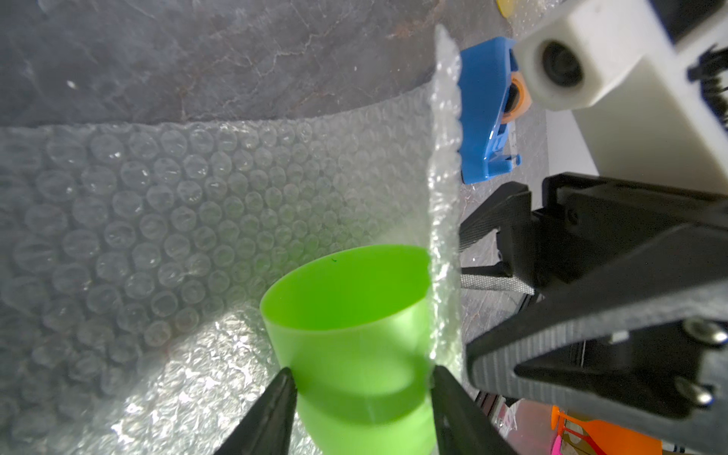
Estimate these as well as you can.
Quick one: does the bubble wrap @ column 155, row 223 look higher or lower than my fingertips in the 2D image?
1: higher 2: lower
1
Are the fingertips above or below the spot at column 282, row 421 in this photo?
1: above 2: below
1
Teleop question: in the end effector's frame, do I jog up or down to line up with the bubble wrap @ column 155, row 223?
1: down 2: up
2
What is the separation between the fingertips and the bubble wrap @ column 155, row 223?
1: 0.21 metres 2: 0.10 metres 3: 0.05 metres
2
